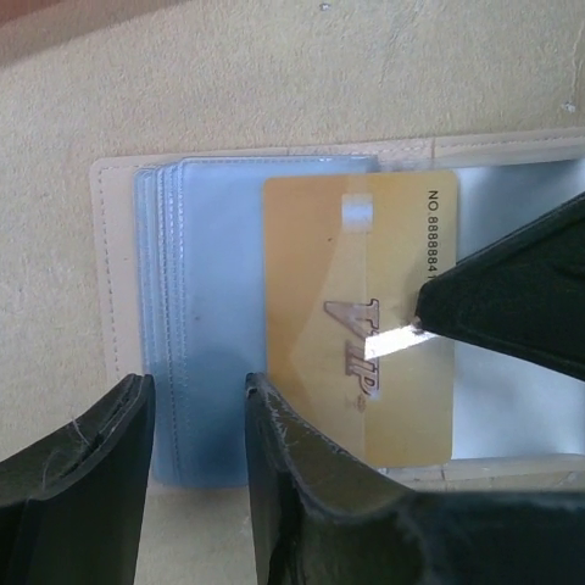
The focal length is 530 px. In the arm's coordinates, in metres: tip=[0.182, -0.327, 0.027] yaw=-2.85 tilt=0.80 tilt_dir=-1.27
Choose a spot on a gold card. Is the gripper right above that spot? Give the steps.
Gold card: at (346, 366)
Where the gripper would land: (198, 381)
Offset right in the image ≈ 0.043 m
Offset up in the image ≈ 0.006 m
Image right, in the arm's axes = (cos(yaw), sin(yaw)) = (cos(-2.85), sin(-2.85)) = (-0.958, -0.287)
Image up, in the arm's axes = (-sin(yaw), cos(yaw)) = (0.287, -0.958)
Move = offset right · image right + offset up · image up = 0.043 · (-0.958, -0.287) + 0.006 · (0.287, -0.958) = (-0.039, -0.018) m
Target = tip + move = (0.182, -0.327) + (-0.039, -0.018) = (0.143, -0.345) m
Length of the move = √((-0.039)² + (-0.018)²) = 0.043 m
Lined up (within 0.02 m)? 0.043 ≥ 0.02, so no
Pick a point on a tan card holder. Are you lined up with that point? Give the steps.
Tan card holder: at (115, 305)
Where the gripper would land: (198, 381)
Offset right in the image ≈ -0.026 m
Offset up in the image ≈ 0.022 m
Image right, in the arm's axes = (cos(yaw), sin(yaw)) = (cos(-2.85), sin(-2.85)) = (-0.958, -0.287)
Image up, in the arm's axes = (-sin(yaw), cos(yaw)) = (0.287, -0.958)
Move = offset right · image right + offset up · image up = -0.026 · (-0.958, -0.287) + 0.022 · (0.287, -0.958) = (0.031, -0.014) m
Target = tip + move = (0.182, -0.327) + (0.031, -0.014) = (0.213, -0.341) m
Length of the move = √(0.031² + (-0.014)²) = 0.034 m
Lined up (within 0.02 m)? 0.034 ≥ 0.02, so no
